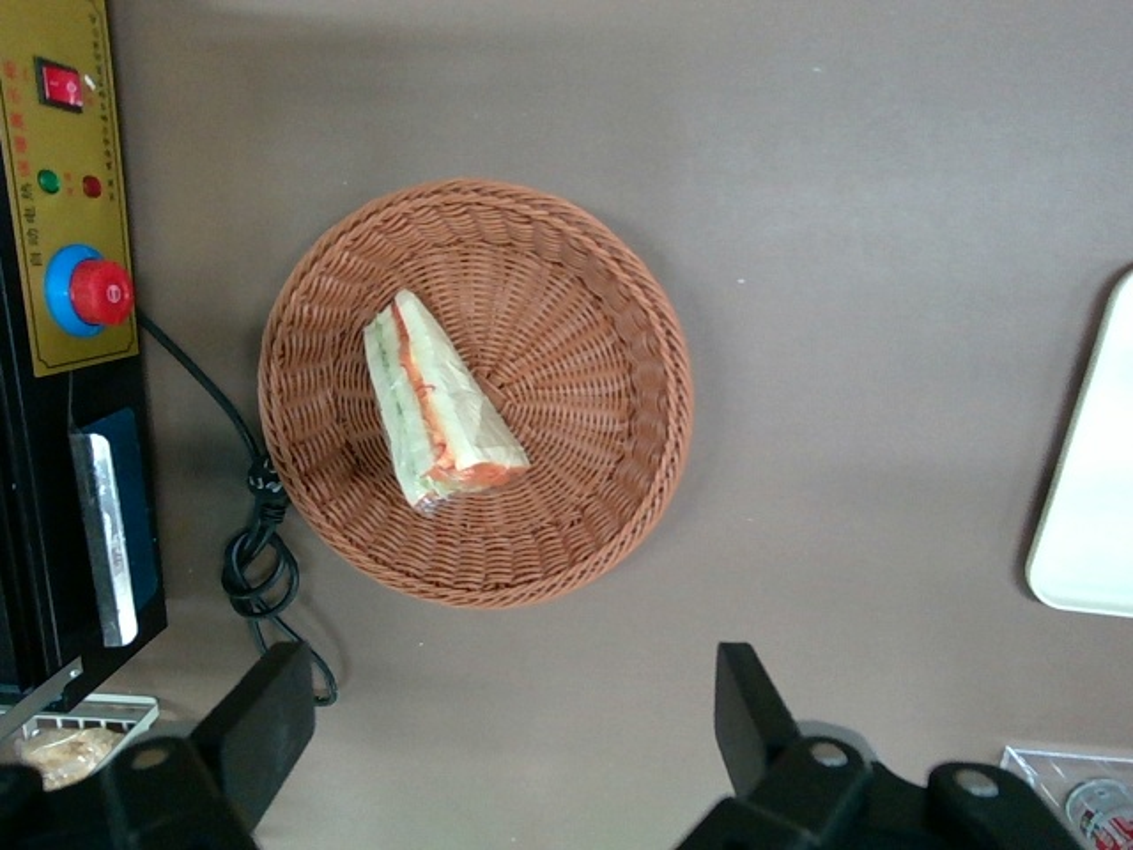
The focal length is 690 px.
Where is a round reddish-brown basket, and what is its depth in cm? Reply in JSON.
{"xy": [585, 339], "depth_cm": 48.2}
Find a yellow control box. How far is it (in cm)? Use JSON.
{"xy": [71, 197], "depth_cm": 41.7}
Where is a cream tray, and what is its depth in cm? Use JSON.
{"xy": [1091, 496], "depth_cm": 51.0}
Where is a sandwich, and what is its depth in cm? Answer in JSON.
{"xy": [432, 406], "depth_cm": 41.3}
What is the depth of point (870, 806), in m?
0.10
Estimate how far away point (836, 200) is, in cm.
46.6
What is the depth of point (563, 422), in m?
0.50
